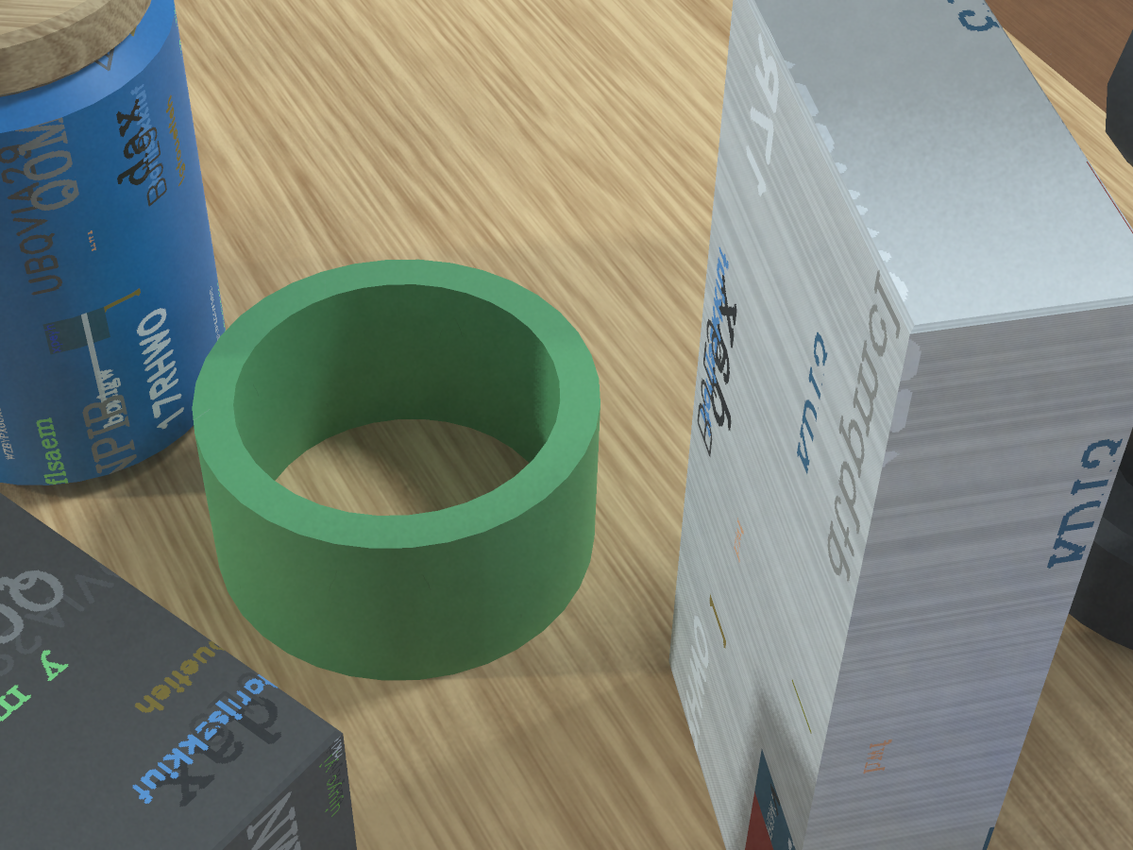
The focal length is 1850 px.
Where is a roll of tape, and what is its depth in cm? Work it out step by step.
Location: (388, 370)
Edge pixels: (396, 260), (396, 679)
Size in pixels = 679 - 260 = 419 px
True size: about 10.5 cm
Distance from the camera = focal length * true size / size in pixels = 1850 * 10.5 / 419 = 46.4 cm
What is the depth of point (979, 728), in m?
0.320
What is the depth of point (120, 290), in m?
0.433
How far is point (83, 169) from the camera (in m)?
0.405
